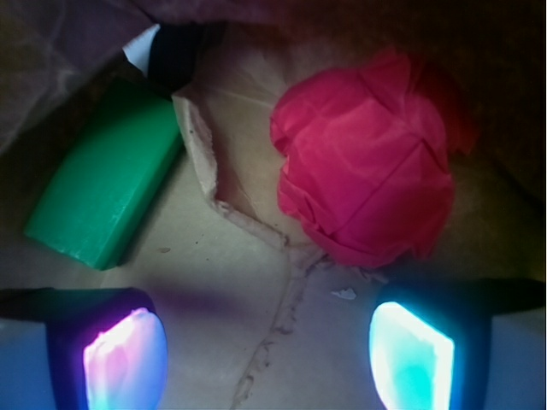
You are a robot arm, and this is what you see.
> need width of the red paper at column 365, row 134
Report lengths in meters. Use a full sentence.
The physical width of the red paper at column 365, row 134 comes out to 0.052 meters.
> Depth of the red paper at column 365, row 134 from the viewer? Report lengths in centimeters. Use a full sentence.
The estimated depth of the red paper at column 365, row 134 from the camera is 6.1 centimeters.
